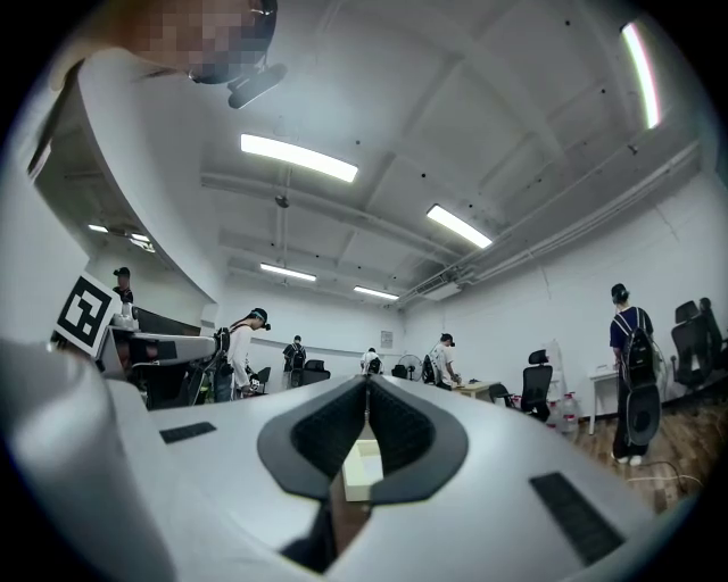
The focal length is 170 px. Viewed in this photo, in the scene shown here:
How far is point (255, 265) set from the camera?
419.9 centimetres

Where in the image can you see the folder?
(362, 466)

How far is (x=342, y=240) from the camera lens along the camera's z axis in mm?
3549

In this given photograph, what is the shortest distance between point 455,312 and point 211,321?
6246 mm

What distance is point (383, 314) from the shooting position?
5755 mm

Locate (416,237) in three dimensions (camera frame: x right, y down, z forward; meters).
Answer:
(0.918, -1.028, 3.078)

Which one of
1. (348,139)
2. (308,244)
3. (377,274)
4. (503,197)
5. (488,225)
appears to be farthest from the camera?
(377,274)

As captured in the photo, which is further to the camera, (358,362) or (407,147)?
(358,362)

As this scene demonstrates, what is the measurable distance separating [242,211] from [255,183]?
936 mm

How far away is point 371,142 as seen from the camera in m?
1.868

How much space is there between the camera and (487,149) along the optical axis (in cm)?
169.9

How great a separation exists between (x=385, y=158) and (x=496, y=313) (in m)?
3.496

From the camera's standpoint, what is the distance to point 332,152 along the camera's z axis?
200.4cm

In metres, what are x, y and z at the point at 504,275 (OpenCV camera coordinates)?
(2.835, -0.336, 3.022)

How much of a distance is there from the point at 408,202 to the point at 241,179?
2.747 metres

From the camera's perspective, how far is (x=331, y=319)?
501.9cm

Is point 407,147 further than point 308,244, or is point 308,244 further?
point 308,244

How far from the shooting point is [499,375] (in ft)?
8.733
